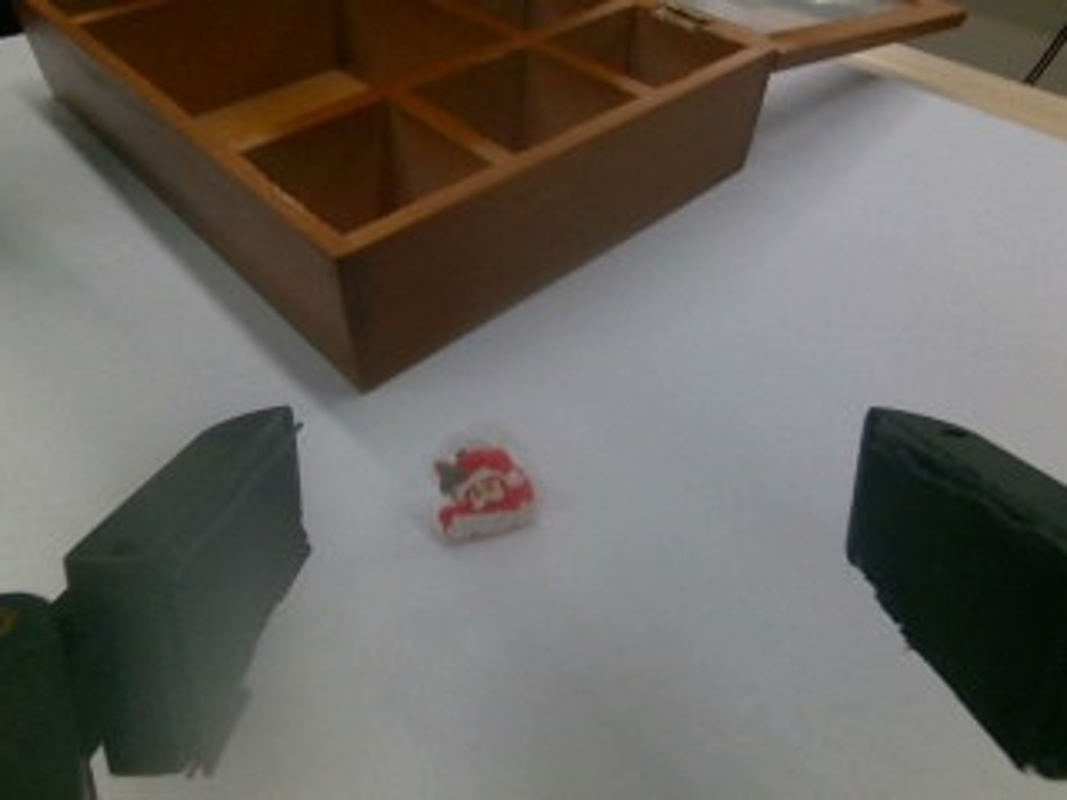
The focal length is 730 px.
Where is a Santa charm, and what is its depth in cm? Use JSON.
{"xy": [488, 488], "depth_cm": 17.6}
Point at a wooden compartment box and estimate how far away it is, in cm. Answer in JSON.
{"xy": [405, 151], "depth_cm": 24.1}
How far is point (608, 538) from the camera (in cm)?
18.4
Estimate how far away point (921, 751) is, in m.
0.15
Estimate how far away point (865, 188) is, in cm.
29.3
